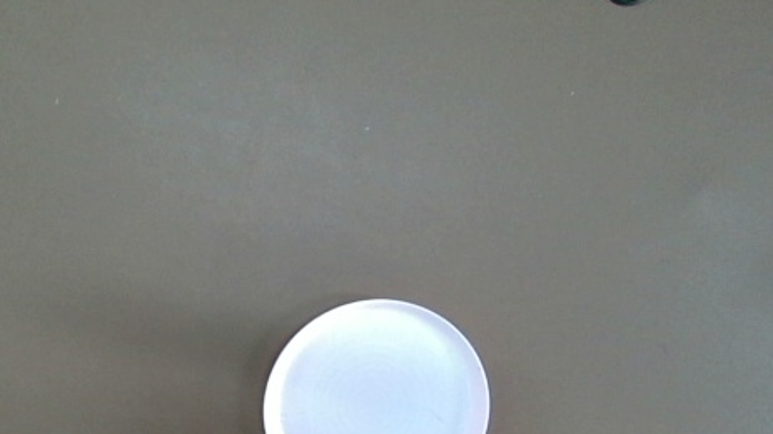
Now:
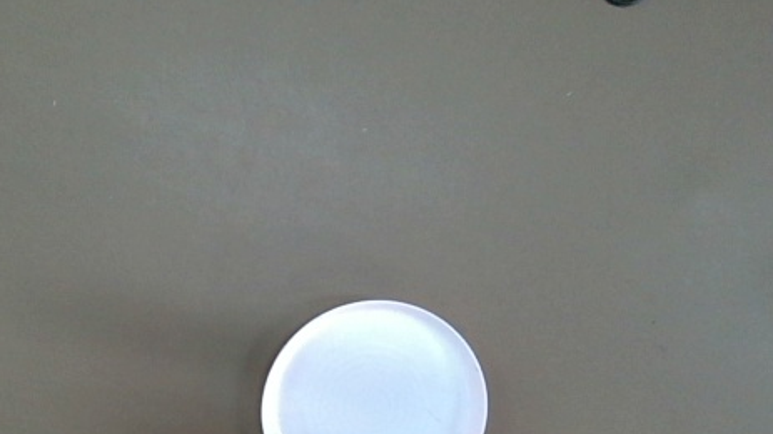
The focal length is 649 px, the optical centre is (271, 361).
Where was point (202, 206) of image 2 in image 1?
[205, 204]
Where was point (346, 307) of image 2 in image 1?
[349, 307]
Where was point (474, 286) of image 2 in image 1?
[477, 285]
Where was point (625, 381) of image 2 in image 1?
[627, 381]
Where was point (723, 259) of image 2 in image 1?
[726, 259]
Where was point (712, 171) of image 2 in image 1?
[715, 170]
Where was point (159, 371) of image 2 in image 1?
[161, 370]
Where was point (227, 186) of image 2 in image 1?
[230, 184]
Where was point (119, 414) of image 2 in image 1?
[120, 413]
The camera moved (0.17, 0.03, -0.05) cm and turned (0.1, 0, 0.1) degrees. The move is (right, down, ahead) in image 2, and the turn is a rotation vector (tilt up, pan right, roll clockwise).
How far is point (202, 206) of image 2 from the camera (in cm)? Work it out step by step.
Same point in image 1: (205, 204)
Lens distortion: small
Without the rotation = (205, 204) rotated by (-0.1, 0, -0.1) degrees = (205, 205)
Disparity in x = 205 - 202 = 3 px, too small to triangulate
Depth by eye: about 51.3 cm
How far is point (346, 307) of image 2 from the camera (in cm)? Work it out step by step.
Same point in image 1: (349, 307)
Lens distortion: small
Without the rotation = (349, 307) rotated by (-0.1, 0, -0.1) degrees = (349, 308)
Disparity in x = 349 - 346 = 3 px, too small to triangulate
Depth by eye: about 51.3 cm
